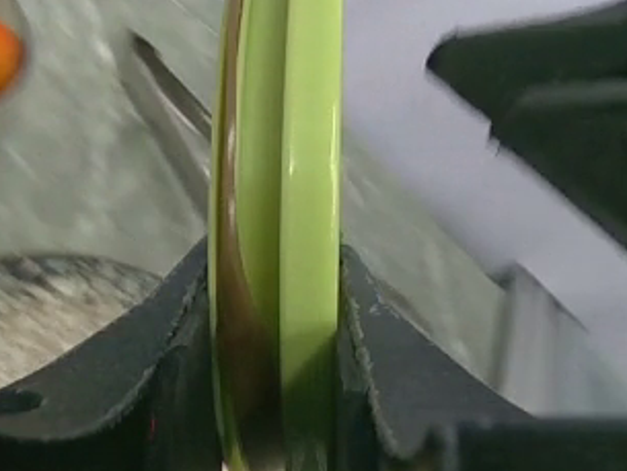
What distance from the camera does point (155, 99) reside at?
491 millimetres

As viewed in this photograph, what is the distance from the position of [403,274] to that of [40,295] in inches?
12.02

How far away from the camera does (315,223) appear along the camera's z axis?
0.105 metres

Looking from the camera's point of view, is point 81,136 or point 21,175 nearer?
point 21,175

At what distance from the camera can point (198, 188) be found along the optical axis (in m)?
0.483

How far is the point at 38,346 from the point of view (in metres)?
0.352

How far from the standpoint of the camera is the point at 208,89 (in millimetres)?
554

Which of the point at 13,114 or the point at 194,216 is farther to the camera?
the point at 194,216

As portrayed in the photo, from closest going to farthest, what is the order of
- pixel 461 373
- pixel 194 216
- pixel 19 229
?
pixel 461 373
pixel 19 229
pixel 194 216

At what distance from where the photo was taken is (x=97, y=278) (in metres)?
0.380

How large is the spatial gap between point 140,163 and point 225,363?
367mm

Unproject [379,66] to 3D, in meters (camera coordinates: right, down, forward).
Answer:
(0.056, -0.143, 0.673)

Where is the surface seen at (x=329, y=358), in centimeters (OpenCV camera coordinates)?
(0.2, 1.6, 10.9)

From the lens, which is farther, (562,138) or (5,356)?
(5,356)

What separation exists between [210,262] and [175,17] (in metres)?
0.494

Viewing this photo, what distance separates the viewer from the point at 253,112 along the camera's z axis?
112 mm

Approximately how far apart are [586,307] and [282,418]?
687mm

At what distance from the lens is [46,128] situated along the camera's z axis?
42.9 cm

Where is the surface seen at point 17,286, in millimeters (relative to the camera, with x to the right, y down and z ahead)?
(-128, 22, 350)

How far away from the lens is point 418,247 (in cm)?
63.4

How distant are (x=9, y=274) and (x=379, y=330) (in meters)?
0.283

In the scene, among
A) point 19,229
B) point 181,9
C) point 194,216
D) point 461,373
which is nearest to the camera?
point 461,373

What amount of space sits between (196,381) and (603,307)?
0.706 metres
